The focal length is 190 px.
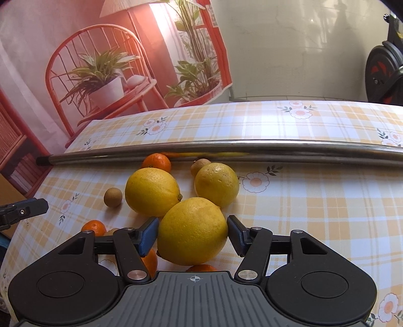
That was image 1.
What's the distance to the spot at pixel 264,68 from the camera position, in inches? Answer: 39.7 in
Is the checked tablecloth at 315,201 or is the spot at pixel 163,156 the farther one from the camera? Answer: the spot at pixel 163,156
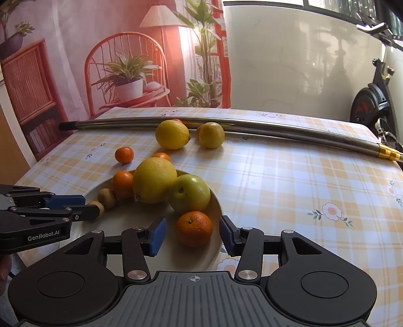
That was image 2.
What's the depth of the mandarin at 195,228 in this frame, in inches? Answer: 6.8 in
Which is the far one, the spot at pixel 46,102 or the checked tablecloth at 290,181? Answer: the spot at pixel 46,102
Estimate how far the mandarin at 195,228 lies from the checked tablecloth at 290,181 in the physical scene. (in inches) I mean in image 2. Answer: 6.4 in
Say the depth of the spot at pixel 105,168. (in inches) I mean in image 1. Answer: 12.6 in
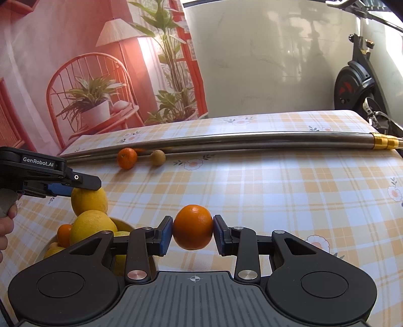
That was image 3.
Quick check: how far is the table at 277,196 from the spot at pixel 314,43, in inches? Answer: 53.2 in
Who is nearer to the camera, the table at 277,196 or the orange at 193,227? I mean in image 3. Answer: the orange
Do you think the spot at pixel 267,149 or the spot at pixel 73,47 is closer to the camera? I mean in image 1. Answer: the spot at pixel 267,149
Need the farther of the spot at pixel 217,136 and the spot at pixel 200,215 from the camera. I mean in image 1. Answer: the spot at pixel 217,136
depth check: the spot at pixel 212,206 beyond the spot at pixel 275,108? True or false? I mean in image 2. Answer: false
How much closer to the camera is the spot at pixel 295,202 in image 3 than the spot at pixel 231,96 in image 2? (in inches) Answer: 44.4 in
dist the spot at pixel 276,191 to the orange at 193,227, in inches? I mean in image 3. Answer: 5.5 in
